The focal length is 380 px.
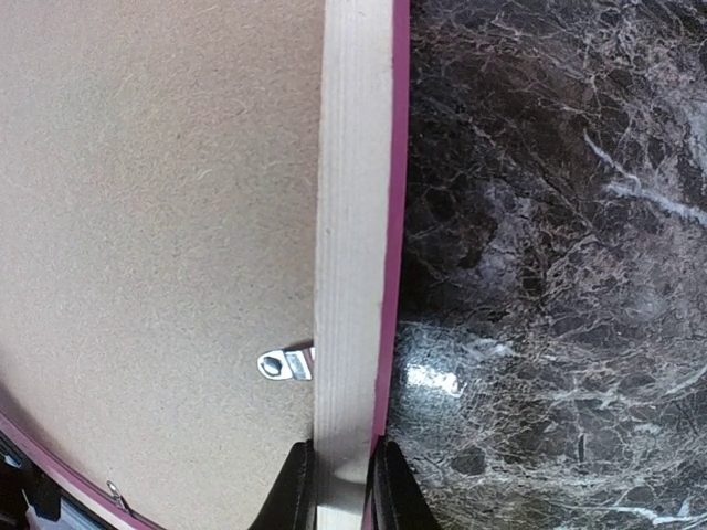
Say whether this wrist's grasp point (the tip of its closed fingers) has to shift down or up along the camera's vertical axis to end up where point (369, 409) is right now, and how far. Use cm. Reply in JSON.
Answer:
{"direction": "up", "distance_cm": 2.1}

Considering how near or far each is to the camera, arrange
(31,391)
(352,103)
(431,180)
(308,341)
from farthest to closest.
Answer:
1. (31,391)
2. (431,180)
3. (308,341)
4. (352,103)

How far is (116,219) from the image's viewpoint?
0.104 m

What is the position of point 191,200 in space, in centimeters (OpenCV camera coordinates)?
(-4.1, -1.8, 9.5)

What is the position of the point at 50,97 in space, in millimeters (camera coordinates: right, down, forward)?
(-115, -66, 108)

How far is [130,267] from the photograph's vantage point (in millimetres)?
105

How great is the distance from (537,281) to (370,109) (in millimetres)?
81

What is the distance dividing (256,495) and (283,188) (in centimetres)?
9.9

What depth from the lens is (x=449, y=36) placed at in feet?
0.328

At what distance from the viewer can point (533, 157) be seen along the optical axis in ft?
0.341

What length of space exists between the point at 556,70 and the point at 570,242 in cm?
5.5

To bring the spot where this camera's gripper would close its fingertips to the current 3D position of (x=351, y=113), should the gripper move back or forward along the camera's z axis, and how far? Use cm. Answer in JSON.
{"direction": "back", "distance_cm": 2.3}

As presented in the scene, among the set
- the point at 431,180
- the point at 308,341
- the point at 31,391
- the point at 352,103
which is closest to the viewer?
the point at 352,103

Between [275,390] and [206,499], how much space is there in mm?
67

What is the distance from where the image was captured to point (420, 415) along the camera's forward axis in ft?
0.454

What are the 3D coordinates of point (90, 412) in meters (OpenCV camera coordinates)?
(-0.109, 0.063, 0.129)

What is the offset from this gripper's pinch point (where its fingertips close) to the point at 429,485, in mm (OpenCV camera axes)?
(38, 47, 54)

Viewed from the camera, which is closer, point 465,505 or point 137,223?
point 137,223

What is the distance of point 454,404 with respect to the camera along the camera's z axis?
0.134m

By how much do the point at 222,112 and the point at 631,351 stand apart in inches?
6.15

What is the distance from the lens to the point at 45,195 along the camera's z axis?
0.375 feet

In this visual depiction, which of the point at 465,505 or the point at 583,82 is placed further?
the point at 465,505

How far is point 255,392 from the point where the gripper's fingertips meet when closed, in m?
0.030

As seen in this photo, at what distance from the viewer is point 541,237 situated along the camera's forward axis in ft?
0.360

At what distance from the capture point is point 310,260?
0.089 metres

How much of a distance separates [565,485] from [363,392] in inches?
5.12

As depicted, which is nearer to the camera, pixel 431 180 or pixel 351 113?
pixel 351 113
